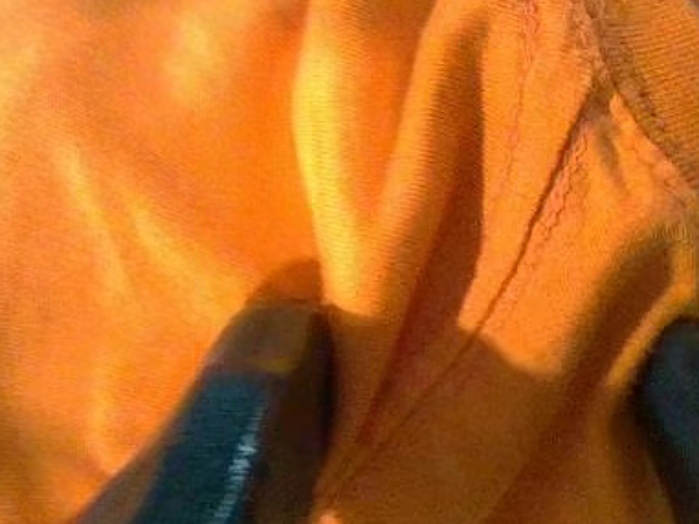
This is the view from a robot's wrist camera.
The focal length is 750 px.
The depth of point x=131, y=169 is 11 centimeters.
The actual distance between point x=232, y=338 and the orange shirt at pixel x=450, y=132 is close to 4 centimeters.
The estimated depth of the orange shirt at pixel x=450, y=132 from the camera is 9 centimeters.
In camera coordinates, point x=232, y=338 has a depth of 9 centimeters.
The distance from the camera to point x=158, y=327 is 11 centimeters.
The image puts point x=112, y=325 at a depth of 11 centimeters.
The camera depth at point x=481, y=145 is 9 centimeters.
